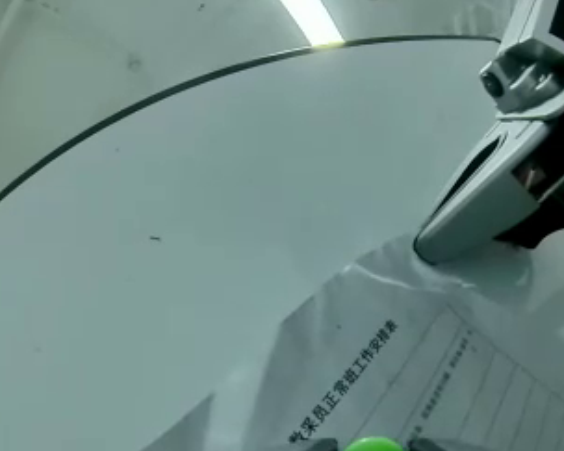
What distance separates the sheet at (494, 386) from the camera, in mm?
Approx. 109 mm.
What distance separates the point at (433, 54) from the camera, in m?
Approx. 0.431 m.
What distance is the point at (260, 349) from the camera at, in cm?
Approx. 15.4 cm.
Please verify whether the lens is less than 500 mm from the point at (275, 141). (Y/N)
Y.
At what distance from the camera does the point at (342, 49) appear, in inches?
Approx. 17.7 in.
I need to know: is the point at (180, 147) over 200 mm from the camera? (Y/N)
Y.
